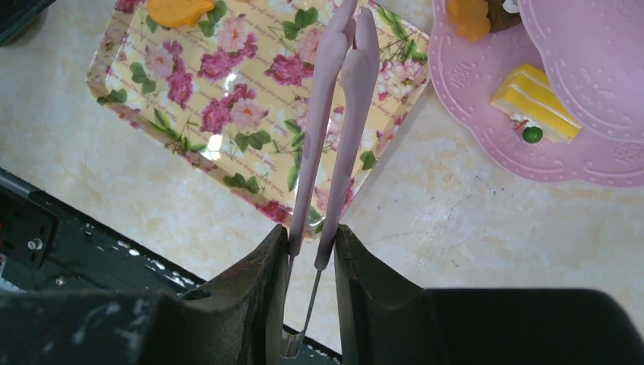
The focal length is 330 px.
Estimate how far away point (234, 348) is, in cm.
5.4
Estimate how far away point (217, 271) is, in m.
0.35
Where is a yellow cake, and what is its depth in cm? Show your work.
Pixel: (526, 99)
Endpoints: (506, 79), (577, 132)
Size in the image = √((577 - 506)² + (132 - 79)²) = 89 px
Actual size ≈ 6.8 cm
Depth = focal length × actual size / size in the image = 330 × 6.8 / 89 = 25.2 cm
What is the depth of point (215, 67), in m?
0.32
